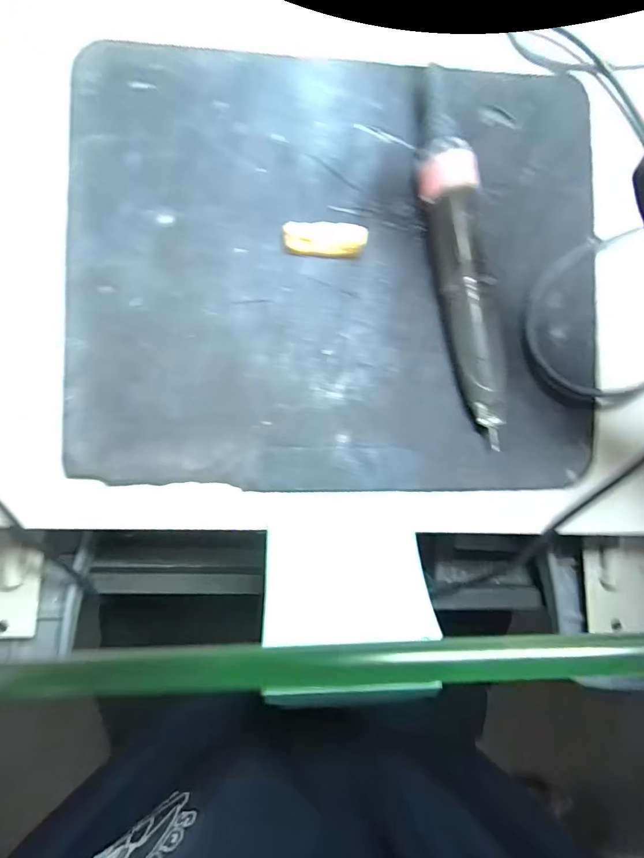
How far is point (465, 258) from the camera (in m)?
0.218
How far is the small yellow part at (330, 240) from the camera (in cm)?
23.1
